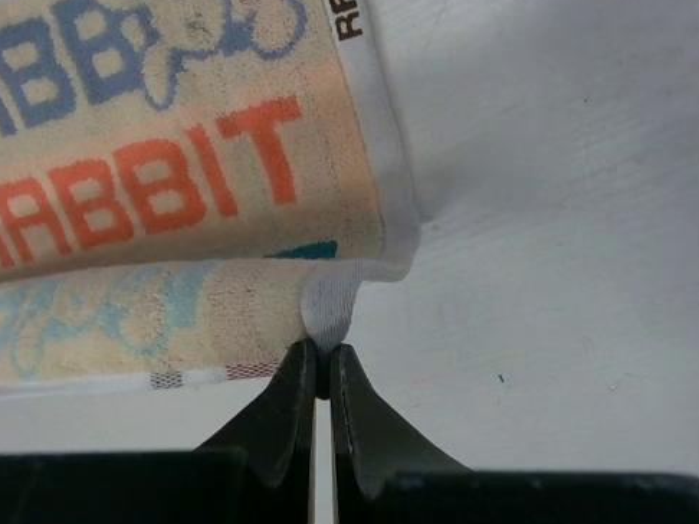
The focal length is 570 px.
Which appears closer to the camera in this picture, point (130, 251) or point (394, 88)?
point (394, 88)

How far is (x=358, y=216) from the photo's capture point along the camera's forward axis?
229mm

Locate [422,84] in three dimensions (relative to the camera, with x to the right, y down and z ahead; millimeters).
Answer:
(25, -62, 202)

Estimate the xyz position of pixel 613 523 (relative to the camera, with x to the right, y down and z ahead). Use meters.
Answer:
(0.015, 0.015, 0.031)

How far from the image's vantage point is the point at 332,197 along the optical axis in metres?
0.23

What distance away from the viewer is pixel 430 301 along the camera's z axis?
236 mm

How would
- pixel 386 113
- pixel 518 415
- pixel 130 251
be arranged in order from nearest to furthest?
1. pixel 386 113
2. pixel 518 415
3. pixel 130 251

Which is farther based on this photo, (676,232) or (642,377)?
(642,377)

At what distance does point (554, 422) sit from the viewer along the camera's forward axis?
244 mm

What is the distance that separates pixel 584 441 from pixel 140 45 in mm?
248

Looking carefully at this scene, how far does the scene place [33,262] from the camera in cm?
29.1

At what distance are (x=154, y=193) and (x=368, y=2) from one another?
124 millimetres

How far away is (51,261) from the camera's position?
0.29 metres

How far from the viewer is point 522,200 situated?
0.686 feet

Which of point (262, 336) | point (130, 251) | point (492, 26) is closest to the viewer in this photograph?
point (262, 336)

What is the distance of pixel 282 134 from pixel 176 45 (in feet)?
0.18

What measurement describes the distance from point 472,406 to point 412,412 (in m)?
0.03

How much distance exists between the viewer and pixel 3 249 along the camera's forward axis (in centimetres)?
29.3

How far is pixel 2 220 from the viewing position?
11.25 inches

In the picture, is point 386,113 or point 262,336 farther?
point 386,113

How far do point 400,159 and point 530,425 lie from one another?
13.0 cm

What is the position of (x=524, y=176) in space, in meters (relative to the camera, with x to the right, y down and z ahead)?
(0.062, -0.030, 0.206)
